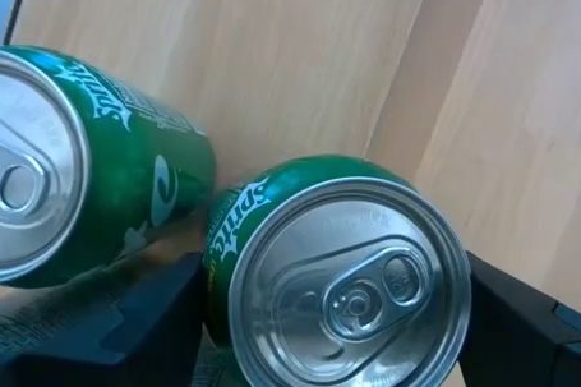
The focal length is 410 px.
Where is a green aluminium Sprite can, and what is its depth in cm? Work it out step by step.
Pixel: (36, 169)
Endpoints: (38, 47), (38, 286)
Apparent size = 286 - 47 = 239 px
Real size ≈ 6.0 cm
Distance from the camera = focal length · real size / apparent size = 410 · 6.0 / 239 = 10.3 cm
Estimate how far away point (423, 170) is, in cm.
25.4
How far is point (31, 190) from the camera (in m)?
0.10
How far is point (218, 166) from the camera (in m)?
0.22
